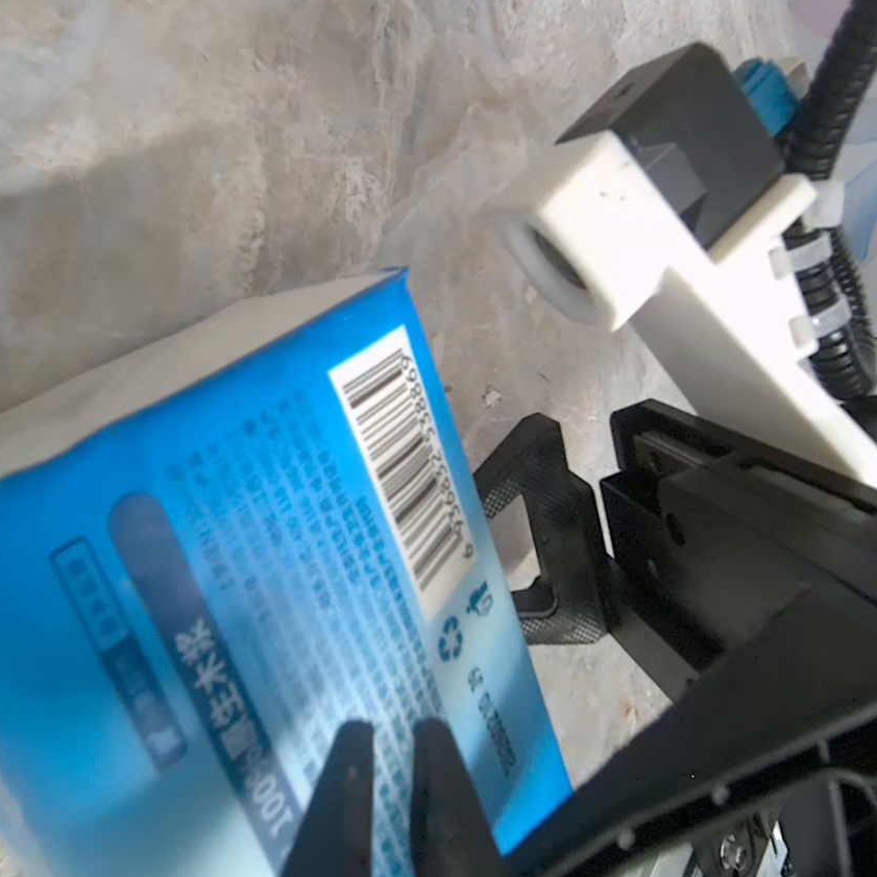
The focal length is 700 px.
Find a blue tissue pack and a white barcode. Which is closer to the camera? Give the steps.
Blue tissue pack: pixel (185, 566), depth ≈ 9.6 cm
White barcode: pixel (380, 384), depth ≈ 12.2 cm
Compare the depths: 9.6 < 12.2
Closer: blue tissue pack
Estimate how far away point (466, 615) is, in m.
0.132
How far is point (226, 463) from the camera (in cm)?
10.1
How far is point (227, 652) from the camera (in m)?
0.099
